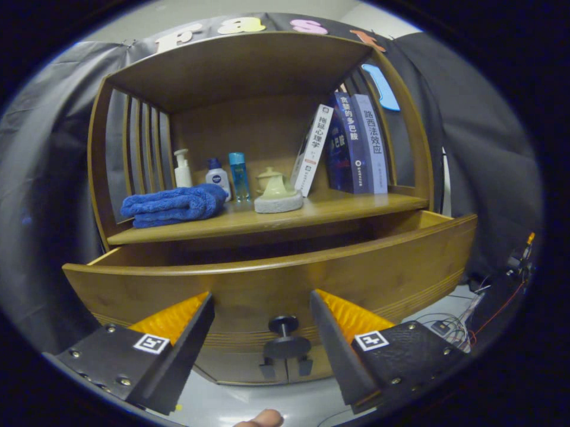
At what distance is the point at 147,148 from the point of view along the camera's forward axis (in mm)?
364

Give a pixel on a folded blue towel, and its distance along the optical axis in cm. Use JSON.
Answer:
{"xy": [174, 206], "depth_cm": 27.3}

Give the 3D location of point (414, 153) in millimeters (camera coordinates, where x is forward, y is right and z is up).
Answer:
(266, 228, 120)

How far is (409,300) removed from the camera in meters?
0.162

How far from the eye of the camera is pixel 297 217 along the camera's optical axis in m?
0.244

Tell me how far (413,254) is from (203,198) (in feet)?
0.966

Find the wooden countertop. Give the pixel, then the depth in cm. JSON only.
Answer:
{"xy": [331, 208], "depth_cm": 27.5}

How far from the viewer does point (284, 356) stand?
10.9 centimetres

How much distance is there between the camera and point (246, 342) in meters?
0.142

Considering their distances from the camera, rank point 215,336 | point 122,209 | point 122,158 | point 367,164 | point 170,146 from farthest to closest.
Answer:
point 122,158 > point 170,146 > point 367,164 > point 122,209 > point 215,336

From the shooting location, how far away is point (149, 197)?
0.278 m

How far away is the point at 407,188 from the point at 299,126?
1.294 feet

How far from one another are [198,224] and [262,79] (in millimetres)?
467

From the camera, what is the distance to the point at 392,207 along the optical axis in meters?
0.255

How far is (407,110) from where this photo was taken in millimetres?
241

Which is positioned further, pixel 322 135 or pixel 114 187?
pixel 114 187

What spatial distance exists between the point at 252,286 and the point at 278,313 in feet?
0.127

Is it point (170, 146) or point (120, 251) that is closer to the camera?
point (120, 251)

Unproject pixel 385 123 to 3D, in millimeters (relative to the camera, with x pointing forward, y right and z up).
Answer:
(330, 217, 220)
